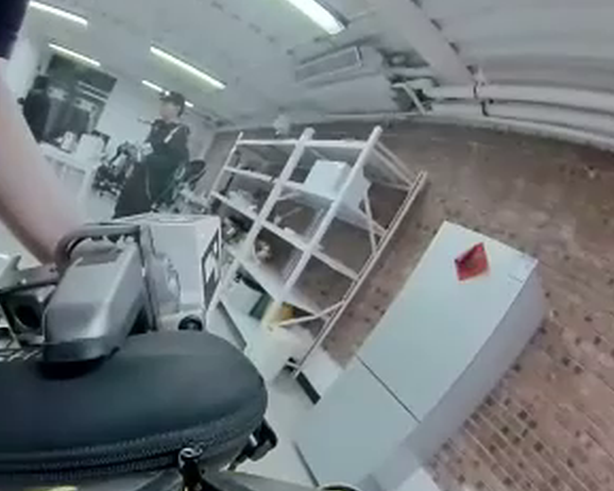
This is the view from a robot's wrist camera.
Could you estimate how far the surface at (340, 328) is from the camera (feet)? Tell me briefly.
Roughly 9 ft from the viewpoint.
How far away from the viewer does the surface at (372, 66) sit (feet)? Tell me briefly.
Roughly 9 ft.
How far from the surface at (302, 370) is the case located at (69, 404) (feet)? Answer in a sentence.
That's roughly 9 ft.
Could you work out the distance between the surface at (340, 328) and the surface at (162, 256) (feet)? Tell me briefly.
About 9 ft.
